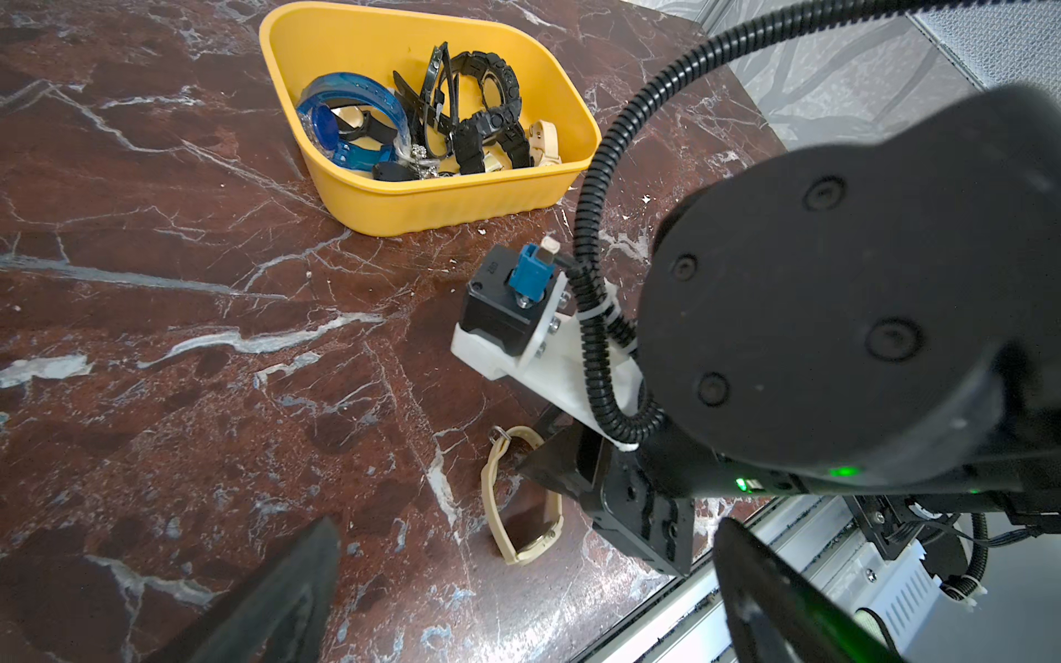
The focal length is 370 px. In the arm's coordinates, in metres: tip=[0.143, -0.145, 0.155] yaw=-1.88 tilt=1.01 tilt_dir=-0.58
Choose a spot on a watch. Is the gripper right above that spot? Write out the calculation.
Watch: pixel (488, 482)
Spot straight below the gripper: (430, 539)
Error right in the image ≈ 0.030 m
Error up in the image ≈ 0.030 m
Image right, in the arm's axes = (cos(yaw), sin(yaw)) = (cos(-1.88), sin(-1.88)) = (-0.304, -0.953)
Image up, in the arm's axes = (-sin(yaw), cos(yaw)) = (0.953, -0.304)
Move = error right * image right + error up * image up = 0.030 * (-0.304, -0.953) + 0.030 * (0.953, -0.304) = (0.019, -0.038) m
New position = tip + move = (0.143, -0.145) + (0.019, -0.038) = (0.162, -0.183) m
Distance to move = sqrt(0.019^2 + (-0.038)^2) = 0.042 m
Lined up (within 0.02 m)? 0.042 >= 0.02, so no
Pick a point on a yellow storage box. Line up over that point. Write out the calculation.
Yellow storage box: pixel (435, 207)
Spot straight below the gripper: (430, 539)
Error right in the image ≈ -0.026 m
Error up in the image ≈ 0.201 m
Image right, in the arm's axes = (cos(yaw), sin(yaw)) = (cos(-1.88), sin(-1.88)) = (-0.304, -0.953)
Image up, in the arm's axes = (-sin(yaw), cos(yaw)) = (0.953, -0.304)
Move = error right * image right + error up * image up = -0.026 * (-0.304, -0.953) + 0.201 * (0.953, -0.304) = (0.199, -0.036) m
New position = tip + move = (0.143, -0.145) + (0.199, -0.036) = (0.342, -0.181) m
Distance to move = sqrt(0.199^2 + (-0.036)^2) = 0.202 m
Already lined up (within 0.02 m)? 0.202 >= 0.02, so no
